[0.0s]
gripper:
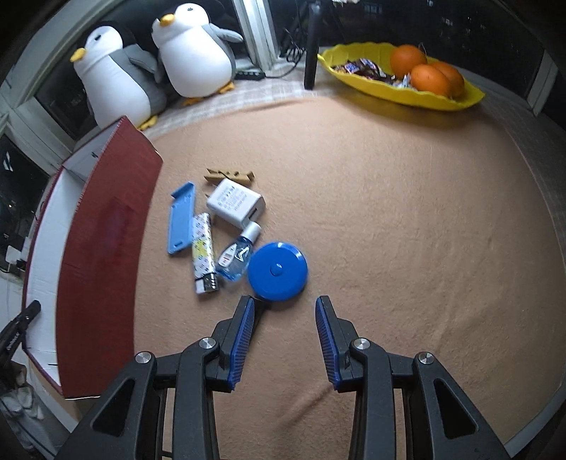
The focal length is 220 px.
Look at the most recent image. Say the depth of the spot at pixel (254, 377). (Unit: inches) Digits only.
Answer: 6
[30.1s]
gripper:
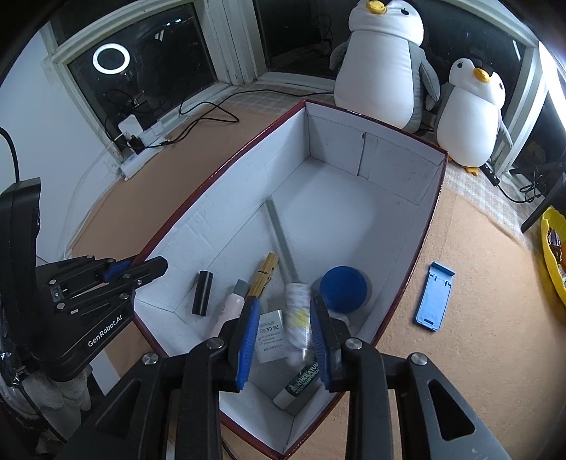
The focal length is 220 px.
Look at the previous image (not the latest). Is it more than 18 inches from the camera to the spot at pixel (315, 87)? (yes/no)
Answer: No.
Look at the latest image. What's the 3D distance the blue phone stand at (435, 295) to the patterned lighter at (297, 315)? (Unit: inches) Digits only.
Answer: 6
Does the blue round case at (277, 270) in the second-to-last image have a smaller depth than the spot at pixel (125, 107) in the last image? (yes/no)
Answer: Yes.
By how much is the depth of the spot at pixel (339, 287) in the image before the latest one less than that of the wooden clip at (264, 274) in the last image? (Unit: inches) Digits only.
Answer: 2
